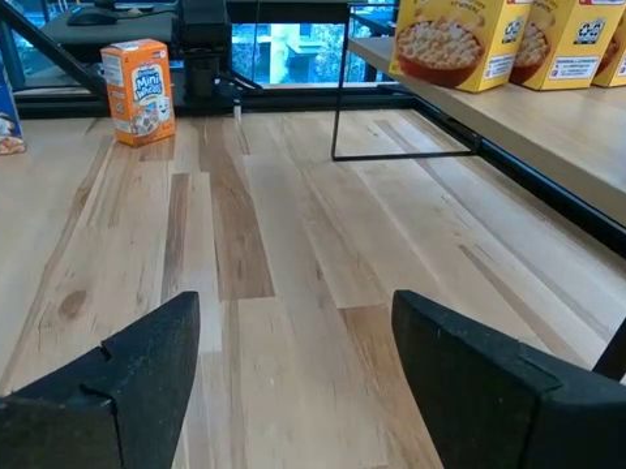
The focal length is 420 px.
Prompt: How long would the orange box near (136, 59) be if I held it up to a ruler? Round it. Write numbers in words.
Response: thirteen centimetres

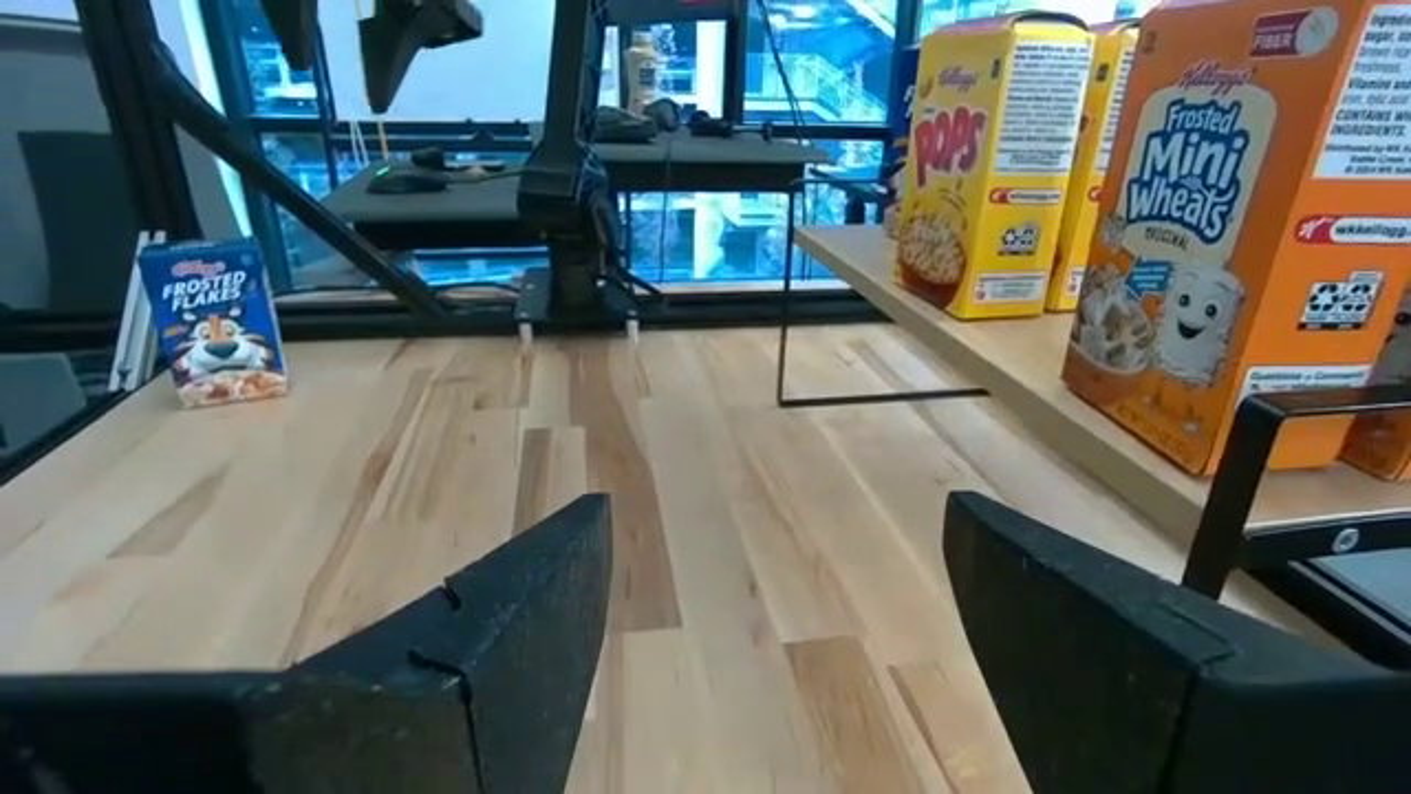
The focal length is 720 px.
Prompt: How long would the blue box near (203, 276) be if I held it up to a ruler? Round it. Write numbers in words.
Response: twelve centimetres

